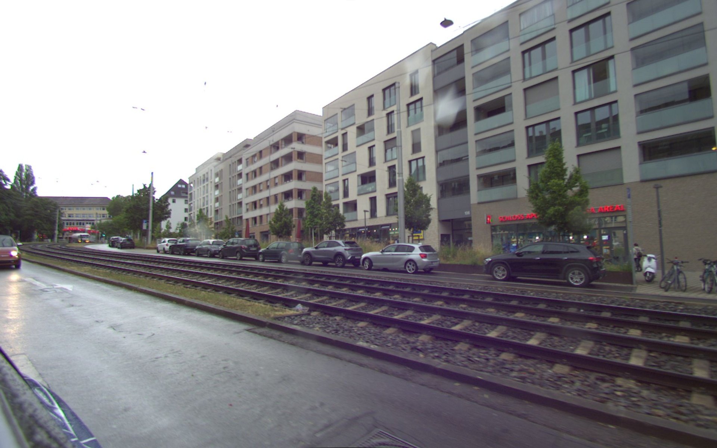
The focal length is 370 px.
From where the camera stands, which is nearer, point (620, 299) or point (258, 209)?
point (620, 299)

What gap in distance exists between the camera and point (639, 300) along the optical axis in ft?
29.0

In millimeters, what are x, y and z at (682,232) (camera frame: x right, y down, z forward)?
(18204, 513, 20613)

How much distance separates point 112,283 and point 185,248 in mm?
23961

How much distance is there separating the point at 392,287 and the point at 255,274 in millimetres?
5945

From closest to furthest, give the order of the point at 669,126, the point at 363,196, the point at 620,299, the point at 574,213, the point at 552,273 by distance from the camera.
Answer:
1. the point at 620,299
2. the point at 552,273
3. the point at 574,213
4. the point at 669,126
5. the point at 363,196

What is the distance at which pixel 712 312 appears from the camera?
7833 mm

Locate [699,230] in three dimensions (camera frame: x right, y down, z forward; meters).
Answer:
(18.67, 0.43, 20.06)

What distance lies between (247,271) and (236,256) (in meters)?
10.4

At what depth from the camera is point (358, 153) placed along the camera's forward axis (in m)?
44.1

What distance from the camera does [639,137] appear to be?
2230 cm

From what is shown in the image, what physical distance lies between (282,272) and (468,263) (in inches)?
362

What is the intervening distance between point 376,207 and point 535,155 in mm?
17717

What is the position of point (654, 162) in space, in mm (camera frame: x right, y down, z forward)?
(17546, -3402, 21678)

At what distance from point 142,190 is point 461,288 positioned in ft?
208

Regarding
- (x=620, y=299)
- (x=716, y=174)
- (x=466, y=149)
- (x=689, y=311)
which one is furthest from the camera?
(x=466, y=149)

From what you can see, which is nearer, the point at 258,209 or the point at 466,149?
the point at 466,149

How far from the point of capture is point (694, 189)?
20247mm

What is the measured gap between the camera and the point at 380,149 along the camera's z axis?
41.1 m

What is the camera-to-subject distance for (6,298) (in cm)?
885

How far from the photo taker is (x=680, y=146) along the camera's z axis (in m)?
24.0

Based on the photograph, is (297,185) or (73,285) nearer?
(73,285)

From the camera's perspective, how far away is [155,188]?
56.1 metres
